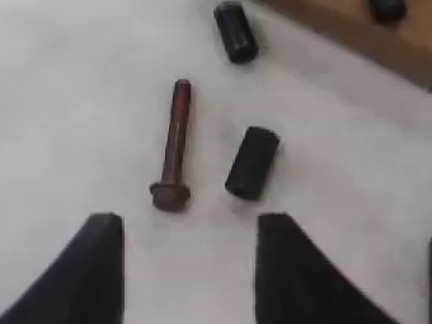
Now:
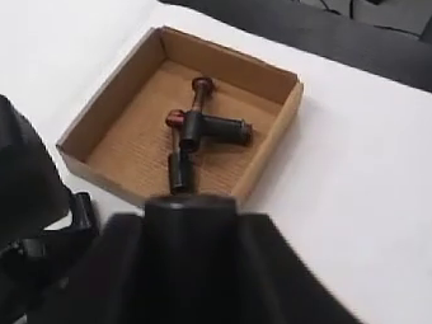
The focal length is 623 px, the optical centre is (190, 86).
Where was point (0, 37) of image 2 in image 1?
out of view
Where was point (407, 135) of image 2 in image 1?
out of view
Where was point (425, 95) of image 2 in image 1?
out of view
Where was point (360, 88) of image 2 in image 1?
out of view
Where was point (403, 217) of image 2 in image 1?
out of view
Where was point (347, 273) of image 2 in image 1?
out of view
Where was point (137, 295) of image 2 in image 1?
on the gripper
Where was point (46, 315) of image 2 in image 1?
on the gripper
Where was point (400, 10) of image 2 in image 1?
out of view
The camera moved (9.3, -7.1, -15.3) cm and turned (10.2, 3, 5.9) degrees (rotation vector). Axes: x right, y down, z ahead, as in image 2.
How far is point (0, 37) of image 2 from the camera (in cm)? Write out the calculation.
In image 1: out of view, so can't triangulate
Depth ~ 64.7 cm
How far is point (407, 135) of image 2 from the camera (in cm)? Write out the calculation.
In image 1: out of view, so can't triangulate
Depth ~ 52.6 cm
